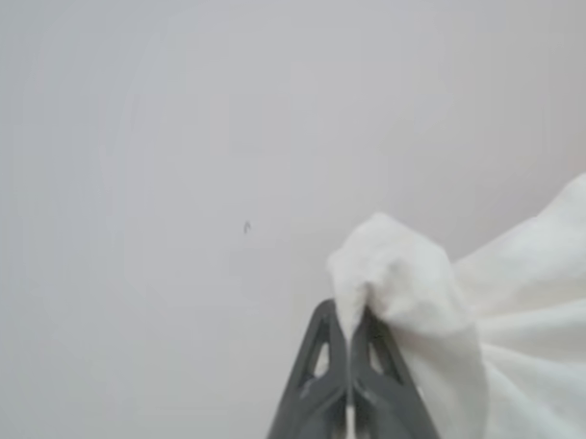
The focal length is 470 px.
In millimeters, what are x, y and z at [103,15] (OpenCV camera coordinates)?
(-120, -131, 322)

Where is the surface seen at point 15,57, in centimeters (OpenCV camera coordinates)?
(-17.3, -10.2, 32.1)

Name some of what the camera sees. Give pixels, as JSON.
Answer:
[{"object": "plain pale wall", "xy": [26, 151]}]

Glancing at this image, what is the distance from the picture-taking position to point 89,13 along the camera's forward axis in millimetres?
322

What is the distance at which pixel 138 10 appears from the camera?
1.062ft

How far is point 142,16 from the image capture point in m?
0.324

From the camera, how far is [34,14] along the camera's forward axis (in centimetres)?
32.0

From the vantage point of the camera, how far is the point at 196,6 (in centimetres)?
32.6

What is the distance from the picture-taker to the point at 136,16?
0.324 meters

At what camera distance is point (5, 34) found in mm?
319

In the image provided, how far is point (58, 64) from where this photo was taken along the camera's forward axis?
1.060 ft
